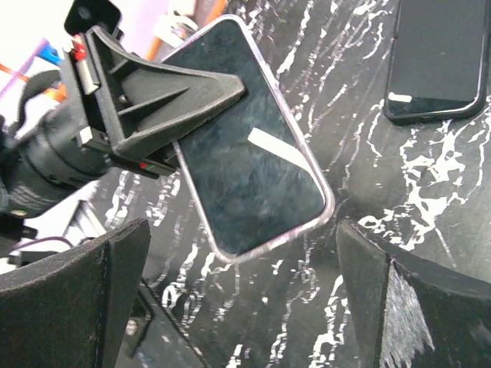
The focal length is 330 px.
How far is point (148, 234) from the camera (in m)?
0.152
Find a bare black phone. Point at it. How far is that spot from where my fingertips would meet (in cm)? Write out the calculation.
Where the fingertips would meet: at (241, 226), depth ≈ 14.9 cm
Bare black phone: at (440, 47), depth ≈ 27.1 cm
Forward = object depth - fingertip depth = 27.1 - 14.9 = 12.2 cm
Right of the fingertips ≈ 15.7 cm
Down from the fingertips ≈ -13.2 cm
Straight-line distance = √(forward² + right² + down²) = √(12.2² + 15.7² + (-13.2)²) = 23.9 cm
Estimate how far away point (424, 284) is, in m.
0.075
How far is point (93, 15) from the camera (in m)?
0.254
